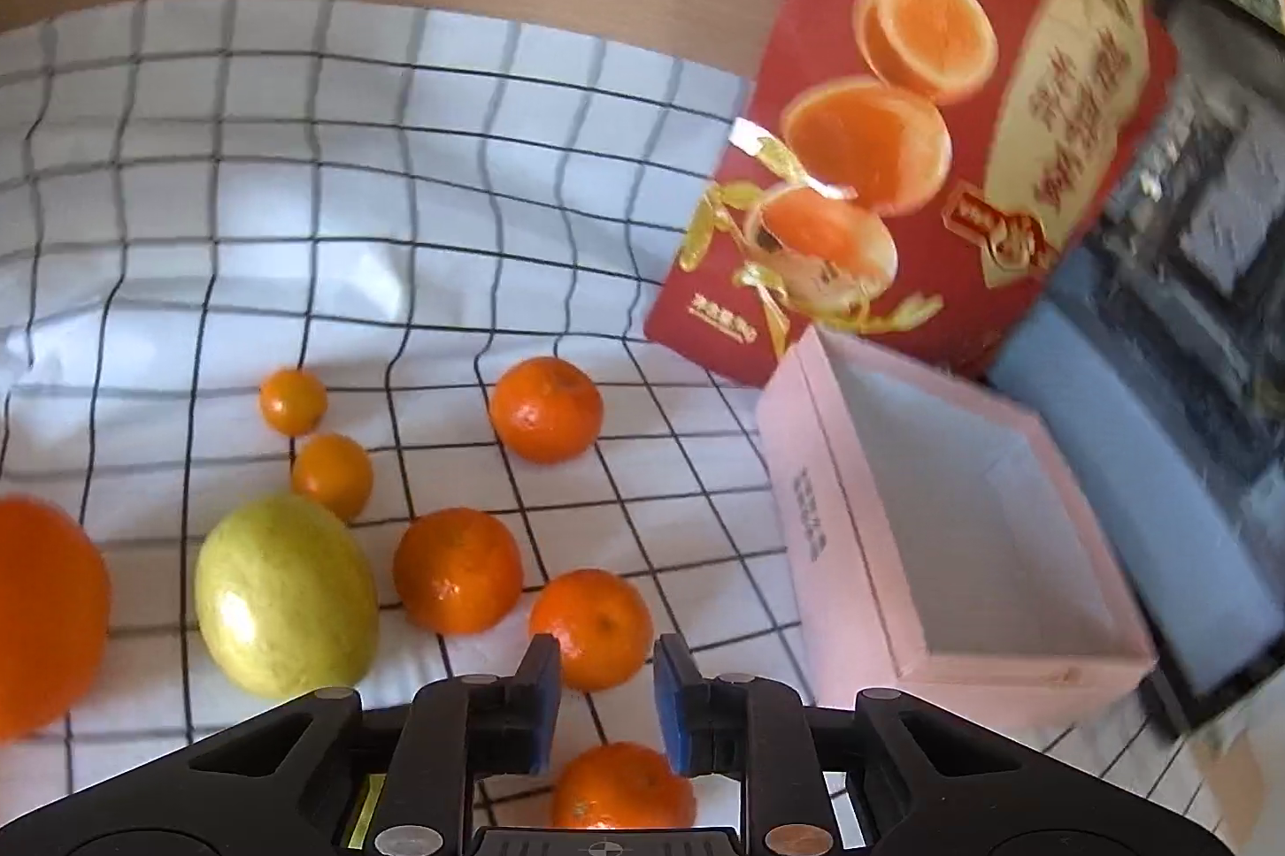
Query: Give me the width of the mandarin @ 544,407, please.
Result: 4.8 centimetres
Query: How far back from the lens is the large orange fruit @ 612,786?
Result: 19.0 centimetres
Query: How far apart, point to point, are the large orange fruit @ 612,786 and the pink box @ 957,575?
Result: 26.1 centimetres
